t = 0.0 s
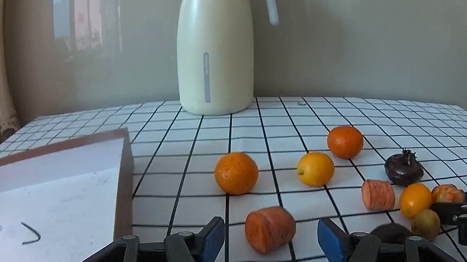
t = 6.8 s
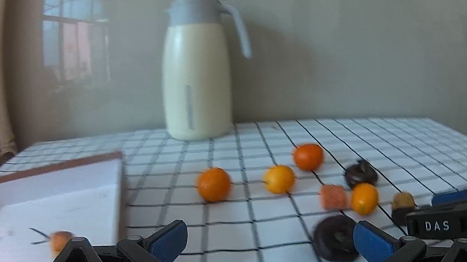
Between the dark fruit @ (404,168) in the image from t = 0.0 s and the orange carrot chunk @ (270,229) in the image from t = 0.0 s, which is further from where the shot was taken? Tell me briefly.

The dark fruit is further.

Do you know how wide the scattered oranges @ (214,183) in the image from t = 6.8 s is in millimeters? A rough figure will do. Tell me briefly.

Somewhere near 40 mm.

